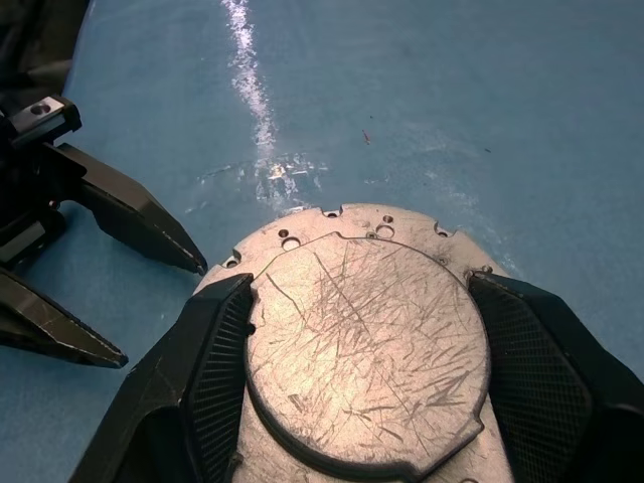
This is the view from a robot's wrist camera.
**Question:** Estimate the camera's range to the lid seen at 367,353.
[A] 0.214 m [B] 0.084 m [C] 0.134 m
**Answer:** [B]

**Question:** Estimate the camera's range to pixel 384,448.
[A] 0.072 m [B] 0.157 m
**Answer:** [A]

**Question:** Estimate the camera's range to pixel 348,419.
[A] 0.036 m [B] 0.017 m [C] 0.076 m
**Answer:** [C]

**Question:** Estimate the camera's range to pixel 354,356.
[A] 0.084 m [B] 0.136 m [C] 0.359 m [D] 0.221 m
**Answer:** [A]

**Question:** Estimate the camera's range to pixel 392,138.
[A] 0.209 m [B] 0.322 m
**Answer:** [A]

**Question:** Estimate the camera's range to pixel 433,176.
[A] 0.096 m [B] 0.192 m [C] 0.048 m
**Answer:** [B]

